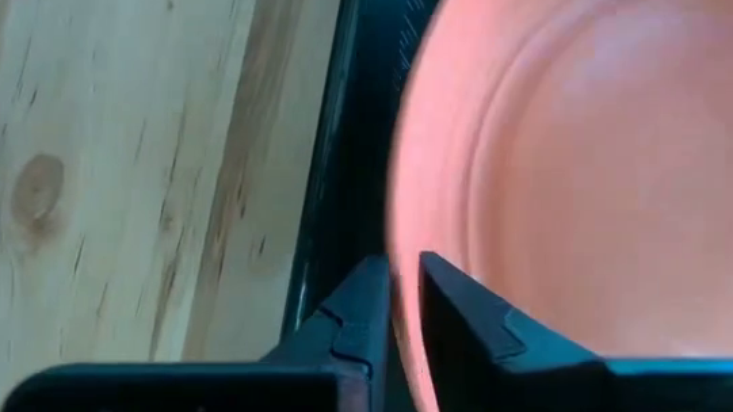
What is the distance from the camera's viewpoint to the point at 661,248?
0.154 meters

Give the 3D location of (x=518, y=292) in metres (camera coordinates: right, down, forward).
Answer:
(0.051, 0.029, 0.149)

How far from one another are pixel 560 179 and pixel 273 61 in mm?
110

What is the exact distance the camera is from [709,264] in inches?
6.09

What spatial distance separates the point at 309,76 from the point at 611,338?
14.2 cm

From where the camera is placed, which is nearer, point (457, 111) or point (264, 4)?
point (457, 111)

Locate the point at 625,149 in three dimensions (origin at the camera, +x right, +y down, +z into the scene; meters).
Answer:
(0.089, -0.019, 0.151)

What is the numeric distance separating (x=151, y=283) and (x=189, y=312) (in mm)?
18

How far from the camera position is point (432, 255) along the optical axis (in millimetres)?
104

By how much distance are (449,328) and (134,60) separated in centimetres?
14.8

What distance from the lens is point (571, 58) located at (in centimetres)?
14.5

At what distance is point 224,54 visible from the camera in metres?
0.160

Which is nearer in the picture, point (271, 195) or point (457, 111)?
point (457, 111)

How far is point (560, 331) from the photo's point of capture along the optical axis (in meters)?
0.152

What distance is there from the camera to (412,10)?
0.155m

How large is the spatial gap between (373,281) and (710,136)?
0.141 meters

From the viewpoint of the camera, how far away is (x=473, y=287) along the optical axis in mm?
84

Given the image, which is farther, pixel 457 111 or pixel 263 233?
pixel 263 233

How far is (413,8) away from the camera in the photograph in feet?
0.509

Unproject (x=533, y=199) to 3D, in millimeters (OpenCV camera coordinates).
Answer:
(56, -2, 149)

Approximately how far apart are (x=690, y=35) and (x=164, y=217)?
19.7 cm
